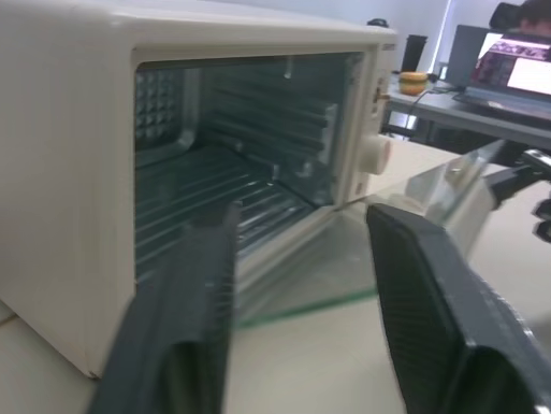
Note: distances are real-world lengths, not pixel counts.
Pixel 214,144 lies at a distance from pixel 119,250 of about 31.4 cm.
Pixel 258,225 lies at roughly 34.7 cm from the camera.
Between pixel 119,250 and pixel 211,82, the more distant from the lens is pixel 211,82.
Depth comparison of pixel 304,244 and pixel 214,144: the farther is pixel 214,144.
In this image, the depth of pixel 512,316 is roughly 6.3 cm.
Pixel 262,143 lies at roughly 43.1 cm from the camera.
